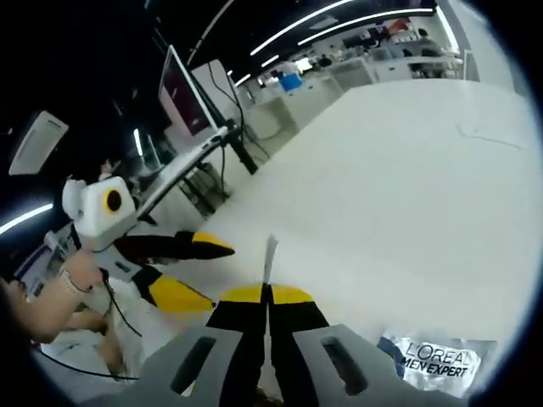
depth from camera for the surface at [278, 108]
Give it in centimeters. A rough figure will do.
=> It's about 296 centimeters away.
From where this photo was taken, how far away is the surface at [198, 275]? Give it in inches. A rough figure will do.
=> It's about 10 inches away.
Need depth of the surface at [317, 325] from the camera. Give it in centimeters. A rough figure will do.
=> 6 centimeters from the camera.
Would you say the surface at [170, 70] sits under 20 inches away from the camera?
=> yep
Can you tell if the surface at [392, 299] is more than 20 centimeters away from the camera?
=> nope
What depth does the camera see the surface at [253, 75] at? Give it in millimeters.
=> It's about 4041 millimeters away.
